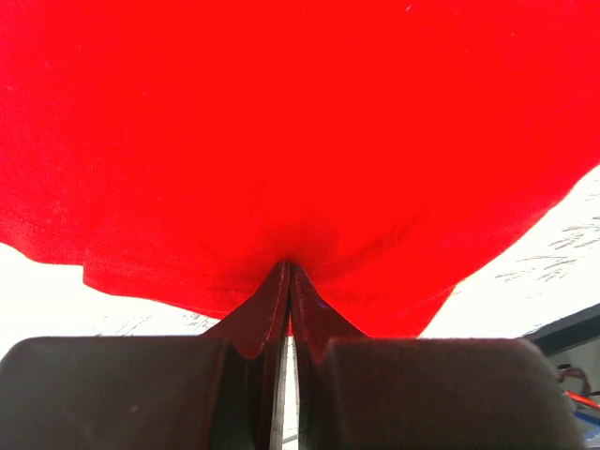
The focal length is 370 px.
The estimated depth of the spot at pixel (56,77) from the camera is 0.10m.
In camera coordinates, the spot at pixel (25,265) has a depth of 0.16m.
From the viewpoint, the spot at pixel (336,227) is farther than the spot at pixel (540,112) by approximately 0.03m.
